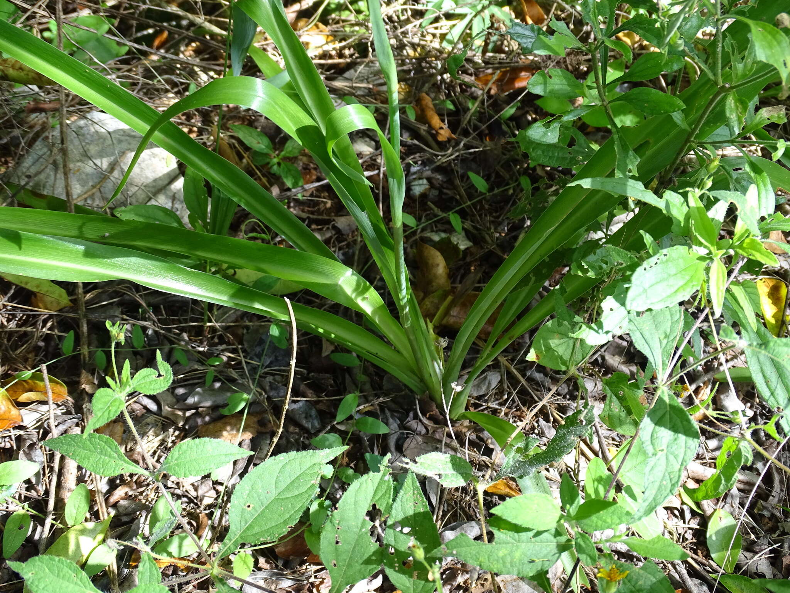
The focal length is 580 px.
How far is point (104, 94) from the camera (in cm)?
42.0
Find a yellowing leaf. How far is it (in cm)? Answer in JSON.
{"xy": [80, 541], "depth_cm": 49.2}
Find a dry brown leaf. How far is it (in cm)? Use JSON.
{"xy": [232, 427], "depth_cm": 57.6}
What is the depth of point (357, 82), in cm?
80.0
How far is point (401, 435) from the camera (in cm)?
57.7
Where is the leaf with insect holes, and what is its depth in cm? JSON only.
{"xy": [274, 496], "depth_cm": 39.6}
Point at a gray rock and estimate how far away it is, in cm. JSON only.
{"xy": [102, 167], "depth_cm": 70.6}
